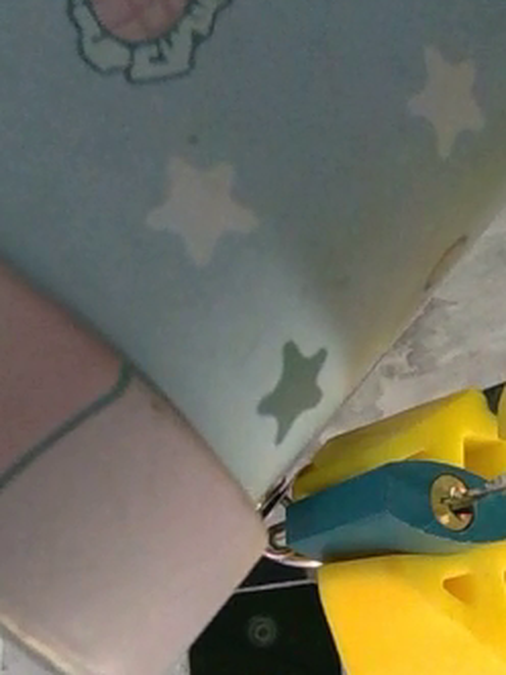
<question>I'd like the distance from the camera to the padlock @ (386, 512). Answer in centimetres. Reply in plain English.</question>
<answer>It's about 10.5 centimeters away.</answer>
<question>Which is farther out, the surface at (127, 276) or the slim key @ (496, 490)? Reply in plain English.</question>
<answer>The slim key @ (496, 490) sits farther back.</answer>
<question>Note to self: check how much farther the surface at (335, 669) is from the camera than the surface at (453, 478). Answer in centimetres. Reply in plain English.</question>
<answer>Looks like 7.0 centimeters.</answer>
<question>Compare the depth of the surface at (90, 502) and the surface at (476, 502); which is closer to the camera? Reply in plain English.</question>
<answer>The surface at (90, 502), by the look of it.</answer>
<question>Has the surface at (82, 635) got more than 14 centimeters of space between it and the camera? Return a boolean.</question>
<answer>False</answer>
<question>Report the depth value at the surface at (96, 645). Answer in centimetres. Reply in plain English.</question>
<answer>Around 6.2 centimeters.</answer>
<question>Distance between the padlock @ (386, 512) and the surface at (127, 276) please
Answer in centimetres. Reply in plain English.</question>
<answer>That's roughly 5.5 centimeters.</answer>
